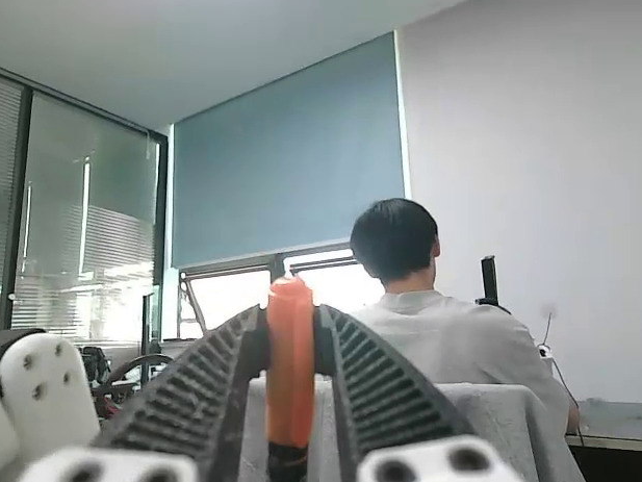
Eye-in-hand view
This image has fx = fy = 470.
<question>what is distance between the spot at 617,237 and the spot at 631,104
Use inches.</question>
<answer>Approximately 18.3 in.</answer>
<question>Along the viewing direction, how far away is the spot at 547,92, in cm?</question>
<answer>Maybe 176.9 cm.</answer>
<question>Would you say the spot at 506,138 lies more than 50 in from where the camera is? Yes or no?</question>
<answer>Yes</answer>
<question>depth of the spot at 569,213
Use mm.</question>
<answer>It's about 1684 mm away.</answer>
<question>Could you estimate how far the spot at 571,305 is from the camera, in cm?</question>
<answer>Depth: 165.1 cm.</answer>
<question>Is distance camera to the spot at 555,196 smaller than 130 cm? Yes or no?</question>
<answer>No</answer>
